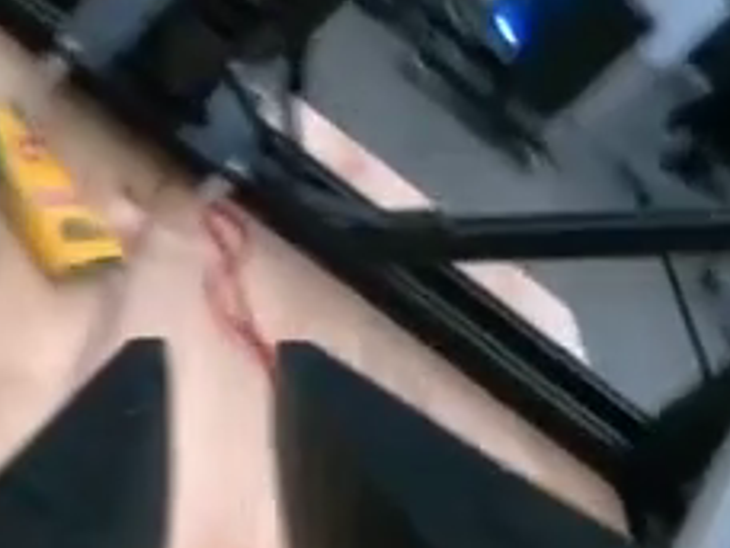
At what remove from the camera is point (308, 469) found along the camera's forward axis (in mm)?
90

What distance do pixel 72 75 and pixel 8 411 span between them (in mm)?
229

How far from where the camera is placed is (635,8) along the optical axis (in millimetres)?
3884

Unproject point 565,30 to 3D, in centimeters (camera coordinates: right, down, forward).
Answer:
(69.4, -87.9, 392.5)

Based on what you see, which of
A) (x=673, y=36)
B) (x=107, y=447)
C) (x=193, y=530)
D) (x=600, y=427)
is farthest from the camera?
(x=673, y=36)

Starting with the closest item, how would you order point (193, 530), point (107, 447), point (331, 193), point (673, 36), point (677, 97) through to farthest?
1. point (107, 447)
2. point (193, 530)
3. point (331, 193)
4. point (673, 36)
5. point (677, 97)

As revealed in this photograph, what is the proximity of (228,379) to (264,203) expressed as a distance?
5.58 inches

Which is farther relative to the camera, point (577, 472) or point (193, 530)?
point (577, 472)

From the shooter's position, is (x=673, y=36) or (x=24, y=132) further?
(x=673, y=36)

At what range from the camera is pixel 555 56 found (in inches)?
156.80

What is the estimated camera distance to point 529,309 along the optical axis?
739 millimetres

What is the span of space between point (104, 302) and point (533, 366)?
11.96 inches

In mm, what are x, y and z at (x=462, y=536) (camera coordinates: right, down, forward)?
(6, 16, 68)

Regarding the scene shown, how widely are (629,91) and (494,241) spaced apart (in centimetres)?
391.4

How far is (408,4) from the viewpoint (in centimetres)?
398.7

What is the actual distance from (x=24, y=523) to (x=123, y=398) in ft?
0.077

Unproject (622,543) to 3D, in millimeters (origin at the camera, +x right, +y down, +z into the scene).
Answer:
(15, 17, 71)

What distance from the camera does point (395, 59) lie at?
12.599ft

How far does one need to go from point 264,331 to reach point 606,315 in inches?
117.55

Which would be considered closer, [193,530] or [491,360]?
[193,530]

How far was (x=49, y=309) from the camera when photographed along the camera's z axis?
0.404 m

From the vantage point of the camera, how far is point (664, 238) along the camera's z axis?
58.2 cm

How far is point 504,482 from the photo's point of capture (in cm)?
7.7
